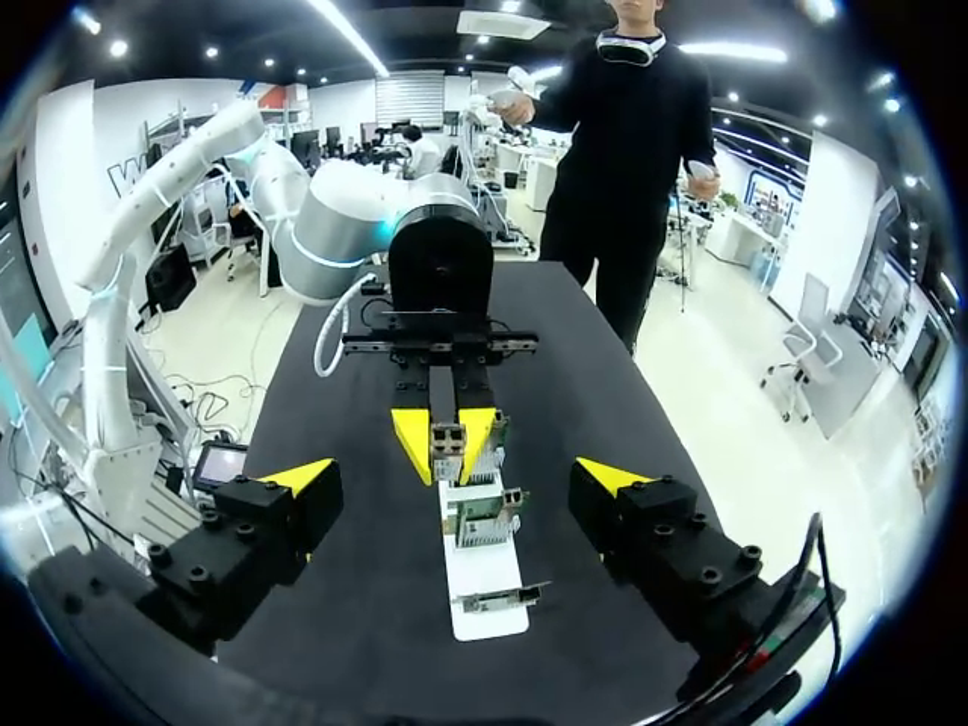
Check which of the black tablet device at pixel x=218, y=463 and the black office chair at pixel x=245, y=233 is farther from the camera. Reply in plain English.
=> I think the black office chair.
